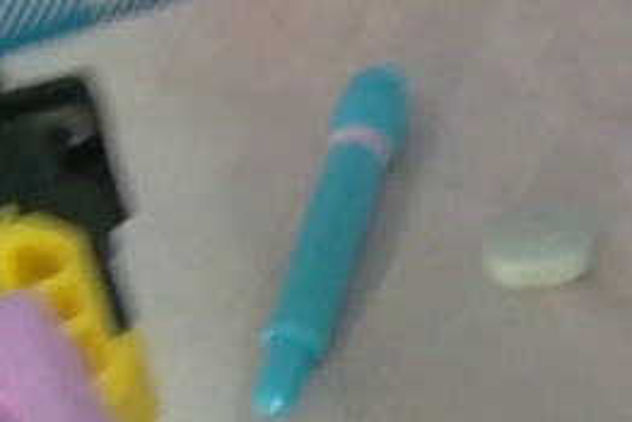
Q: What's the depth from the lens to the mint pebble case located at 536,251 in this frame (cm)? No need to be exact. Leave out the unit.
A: 49
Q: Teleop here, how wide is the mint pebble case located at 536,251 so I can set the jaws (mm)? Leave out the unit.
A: 57
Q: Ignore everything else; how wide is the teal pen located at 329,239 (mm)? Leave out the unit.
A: 33
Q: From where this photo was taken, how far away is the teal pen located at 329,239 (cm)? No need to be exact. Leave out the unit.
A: 50
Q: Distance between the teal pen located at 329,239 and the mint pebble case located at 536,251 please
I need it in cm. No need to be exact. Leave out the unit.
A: 11
